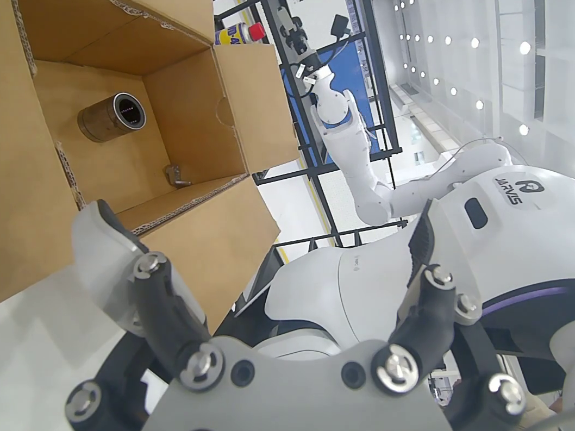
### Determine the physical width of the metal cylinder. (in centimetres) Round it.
5 cm

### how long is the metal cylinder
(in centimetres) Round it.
9 cm

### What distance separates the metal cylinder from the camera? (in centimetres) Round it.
32 cm

